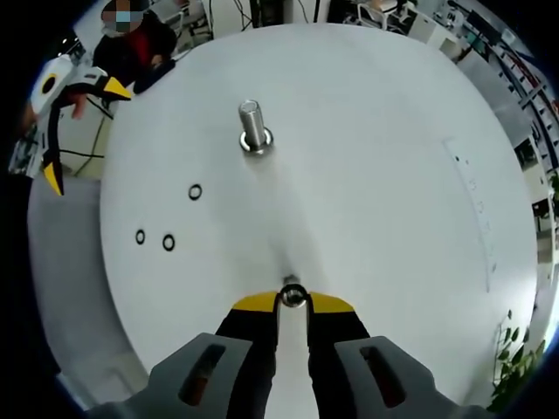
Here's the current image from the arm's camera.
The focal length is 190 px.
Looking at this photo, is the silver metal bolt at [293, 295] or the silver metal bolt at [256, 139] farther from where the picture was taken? the silver metal bolt at [256, 139]
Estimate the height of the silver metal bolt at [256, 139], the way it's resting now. Its top is 67mm up.
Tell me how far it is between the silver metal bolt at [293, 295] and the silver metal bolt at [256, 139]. Looks like 143mm.
